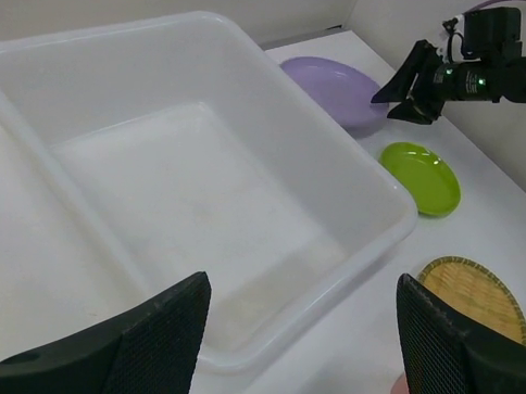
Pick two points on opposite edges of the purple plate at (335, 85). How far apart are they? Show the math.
Physical span ≈ 17.5 cm
Opposite edges: (309, 57), (378, 123)
Span in pixels = sqrt((378 - 309)^2 + (123 - 57)^2) = 95 px
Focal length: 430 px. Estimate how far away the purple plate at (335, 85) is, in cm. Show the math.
Depth = focal length * physical span / span in pixels = 430 * 17.5 / 95 = 79.2 cm
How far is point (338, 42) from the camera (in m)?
0.87
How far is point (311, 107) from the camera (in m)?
0.52
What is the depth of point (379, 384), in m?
0.49
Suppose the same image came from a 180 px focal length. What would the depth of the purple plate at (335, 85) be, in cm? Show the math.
Depth = focal length * physical span / span in pixels = 180 * 17.5 / 95 = 33.2 cm
